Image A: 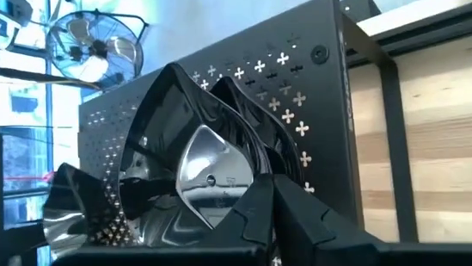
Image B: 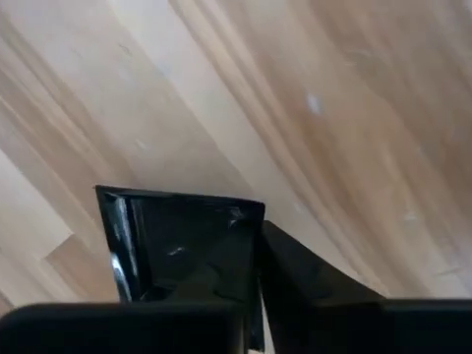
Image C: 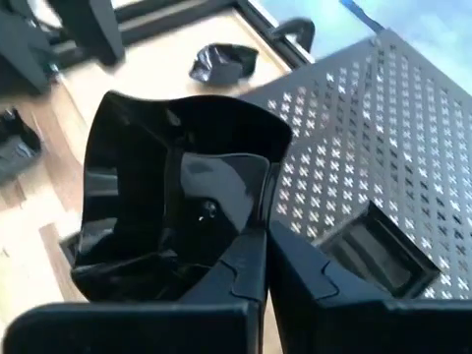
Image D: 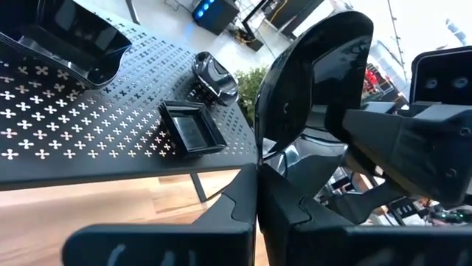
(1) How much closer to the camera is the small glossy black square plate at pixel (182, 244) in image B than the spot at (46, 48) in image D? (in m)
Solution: 0.08
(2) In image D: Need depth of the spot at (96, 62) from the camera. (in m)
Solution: 0.23
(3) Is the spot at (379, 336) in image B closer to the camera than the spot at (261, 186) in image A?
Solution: yes
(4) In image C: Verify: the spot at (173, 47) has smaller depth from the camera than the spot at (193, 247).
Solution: no
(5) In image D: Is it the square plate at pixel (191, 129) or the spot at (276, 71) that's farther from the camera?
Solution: square plate at pixel (191, 129)
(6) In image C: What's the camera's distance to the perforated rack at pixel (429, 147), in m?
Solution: 0.25
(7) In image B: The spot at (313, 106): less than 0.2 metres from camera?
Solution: yes
